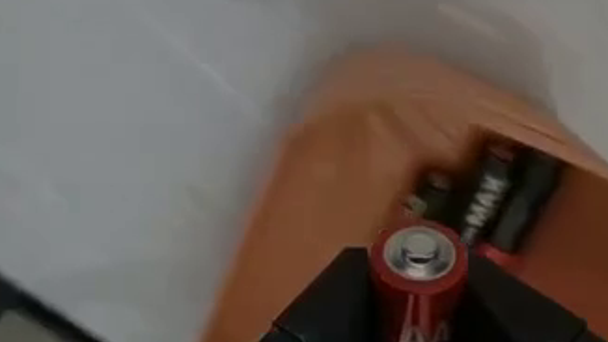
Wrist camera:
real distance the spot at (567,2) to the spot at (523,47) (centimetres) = 1.7
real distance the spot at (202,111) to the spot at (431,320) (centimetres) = 12.8
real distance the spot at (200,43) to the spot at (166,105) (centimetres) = 2.5
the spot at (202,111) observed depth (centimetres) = 19.7
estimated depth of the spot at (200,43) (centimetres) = 18.5
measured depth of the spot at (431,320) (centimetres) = 8.6
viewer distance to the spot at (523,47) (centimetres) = 17.3
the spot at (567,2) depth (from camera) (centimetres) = 16.5
